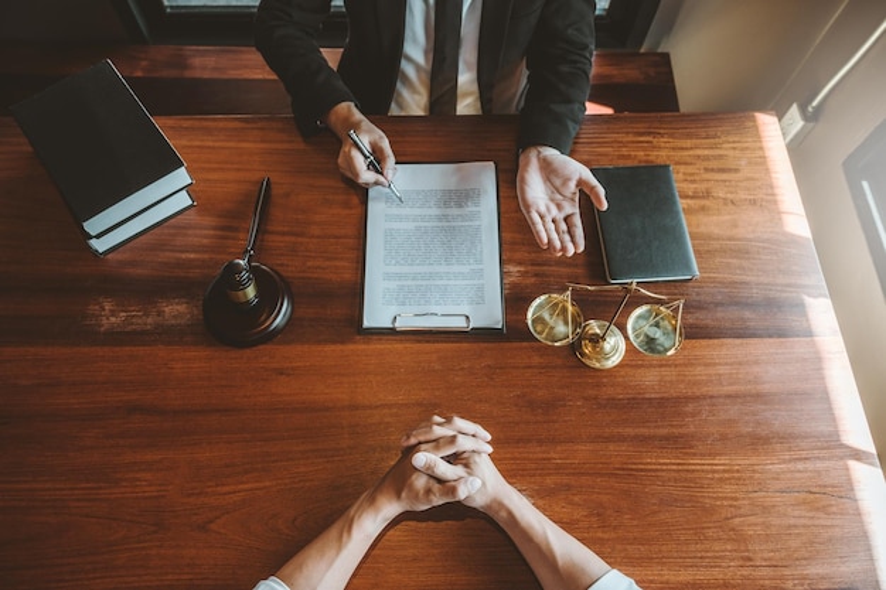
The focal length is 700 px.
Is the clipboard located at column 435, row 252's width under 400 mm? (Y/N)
Y

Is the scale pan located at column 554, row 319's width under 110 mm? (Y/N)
Y

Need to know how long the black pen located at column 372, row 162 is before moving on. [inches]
Around 5.4 in long.

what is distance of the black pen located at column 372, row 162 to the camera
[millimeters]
I'd say 1096 mm.

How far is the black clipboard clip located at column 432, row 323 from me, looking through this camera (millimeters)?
Looks like 1020 mm.

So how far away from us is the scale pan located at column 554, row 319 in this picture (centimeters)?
I'd say 102.7 cm.

